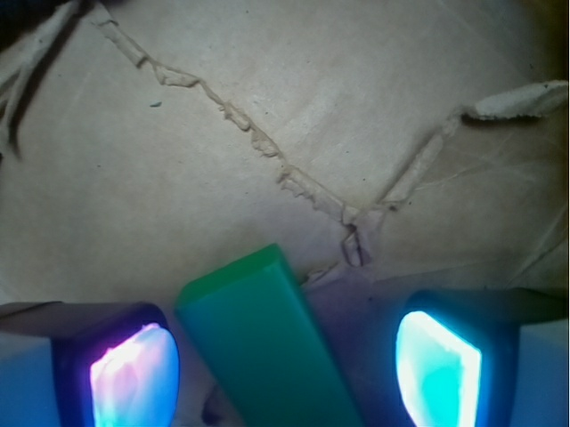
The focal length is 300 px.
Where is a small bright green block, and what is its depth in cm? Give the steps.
Position in the image: (244, 315)
Endpoints: (218, 381), (319, 333)
Apparent size = √((319 - 218)² + (381 - 333)²) = 112 px
True size ≈ 2.8 cm
Distance from the camera = focal length · true size / apparent size = 300 · 2.8 / 112 = 7.5 cm
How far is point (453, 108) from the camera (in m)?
0.080
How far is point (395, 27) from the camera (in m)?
0.078
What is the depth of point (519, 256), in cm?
8.3
